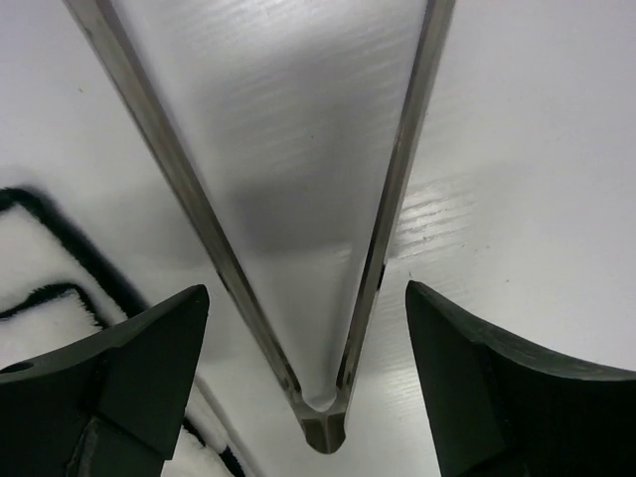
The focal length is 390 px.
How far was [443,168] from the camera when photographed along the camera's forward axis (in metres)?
0.153

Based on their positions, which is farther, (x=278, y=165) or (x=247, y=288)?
(x=247, y=288)

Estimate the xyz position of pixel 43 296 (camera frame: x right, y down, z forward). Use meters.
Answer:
(-0.112, 0.022, 0.157)

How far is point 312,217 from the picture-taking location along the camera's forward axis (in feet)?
0.522

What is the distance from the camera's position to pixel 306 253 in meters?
0.167

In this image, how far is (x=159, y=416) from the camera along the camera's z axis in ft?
0.344

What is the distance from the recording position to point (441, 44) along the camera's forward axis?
0.133 metres

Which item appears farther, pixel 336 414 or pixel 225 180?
pixel 336 414

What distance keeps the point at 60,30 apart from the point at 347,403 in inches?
7.94

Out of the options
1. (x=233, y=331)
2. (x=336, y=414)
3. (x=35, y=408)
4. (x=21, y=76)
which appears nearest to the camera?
(x=35, y=408)

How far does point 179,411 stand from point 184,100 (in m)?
0.103

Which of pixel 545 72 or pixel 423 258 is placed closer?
pixel 545 72

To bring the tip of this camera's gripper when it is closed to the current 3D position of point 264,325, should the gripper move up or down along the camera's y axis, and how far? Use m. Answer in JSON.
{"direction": "down", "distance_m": 0.020}

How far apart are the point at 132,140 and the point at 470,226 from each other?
0.137 m

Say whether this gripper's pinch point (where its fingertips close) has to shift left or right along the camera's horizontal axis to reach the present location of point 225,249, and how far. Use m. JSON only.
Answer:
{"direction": "left", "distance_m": 0.034}

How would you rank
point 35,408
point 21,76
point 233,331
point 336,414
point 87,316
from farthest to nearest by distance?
point 336,414 → point 233,331 → point 87,316 → point 21,76 → point 35,408

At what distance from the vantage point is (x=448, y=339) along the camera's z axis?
0.336 ft

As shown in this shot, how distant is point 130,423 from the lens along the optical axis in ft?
0.294

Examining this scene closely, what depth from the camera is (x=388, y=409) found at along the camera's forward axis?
214mm

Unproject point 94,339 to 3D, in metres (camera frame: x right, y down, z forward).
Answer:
(-0.054, 0.023, 0.093)

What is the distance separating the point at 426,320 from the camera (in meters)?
0.123

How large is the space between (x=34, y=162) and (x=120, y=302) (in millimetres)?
62

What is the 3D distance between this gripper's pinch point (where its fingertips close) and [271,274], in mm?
27

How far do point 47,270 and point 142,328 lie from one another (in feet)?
0.271

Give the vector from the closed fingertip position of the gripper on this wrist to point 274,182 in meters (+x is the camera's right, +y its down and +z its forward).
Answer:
(-0.012, -0.042, 0.003)

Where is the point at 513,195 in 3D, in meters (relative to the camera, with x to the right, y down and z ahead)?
(0.079, -0.019, 0.160)

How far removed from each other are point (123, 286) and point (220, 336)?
0.048 meters
